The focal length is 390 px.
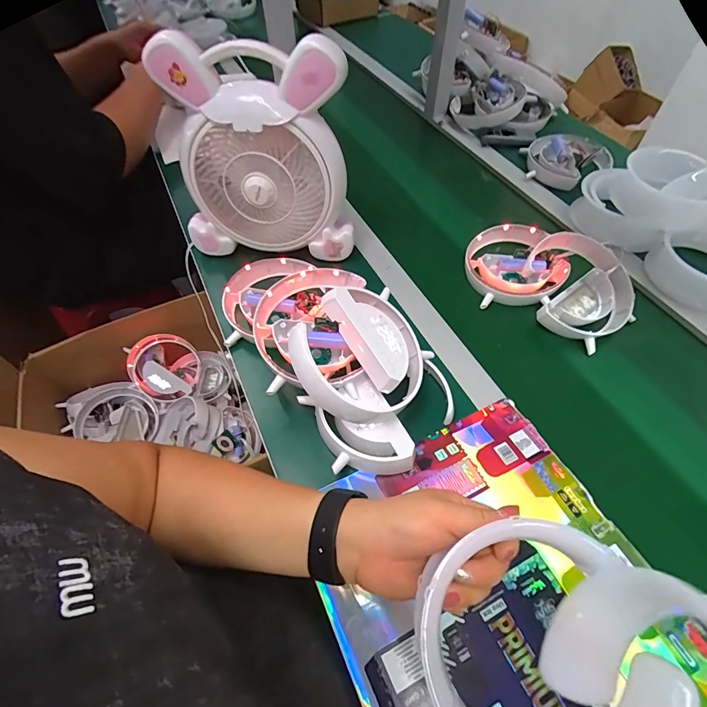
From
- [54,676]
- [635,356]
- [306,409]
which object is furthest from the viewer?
[635,356]

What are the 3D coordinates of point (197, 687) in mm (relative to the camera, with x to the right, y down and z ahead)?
(-73, 156, 182)

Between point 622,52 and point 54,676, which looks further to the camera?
point 622,52

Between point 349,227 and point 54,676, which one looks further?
point 349,227

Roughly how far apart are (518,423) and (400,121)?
25.91 inches

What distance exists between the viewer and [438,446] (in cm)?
44.8

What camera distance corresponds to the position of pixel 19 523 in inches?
7.06

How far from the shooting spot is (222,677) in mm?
194

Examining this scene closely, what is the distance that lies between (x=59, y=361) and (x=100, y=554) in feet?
3.148

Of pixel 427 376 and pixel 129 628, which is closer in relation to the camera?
pixel 129 628

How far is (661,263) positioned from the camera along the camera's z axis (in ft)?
1.951

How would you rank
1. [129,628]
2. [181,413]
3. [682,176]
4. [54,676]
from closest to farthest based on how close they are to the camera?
1. [54,676]
2. [129,628]
3. [682,176]
4. [181,413]

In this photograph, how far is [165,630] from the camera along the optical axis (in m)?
0.193

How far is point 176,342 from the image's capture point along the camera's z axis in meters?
1.026

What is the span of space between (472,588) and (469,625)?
0.421ft

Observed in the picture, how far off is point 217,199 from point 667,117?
170.2 cm

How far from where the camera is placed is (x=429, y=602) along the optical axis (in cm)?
23.2

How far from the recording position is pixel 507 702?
0.321 metres

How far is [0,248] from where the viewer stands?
3.127ft

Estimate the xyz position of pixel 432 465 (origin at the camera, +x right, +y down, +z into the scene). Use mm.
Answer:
(88, 124, 435)

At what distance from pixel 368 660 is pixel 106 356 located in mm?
949

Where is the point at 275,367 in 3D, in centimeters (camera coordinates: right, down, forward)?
(-8.9, 1.5, 44.4)

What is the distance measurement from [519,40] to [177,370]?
2244mm
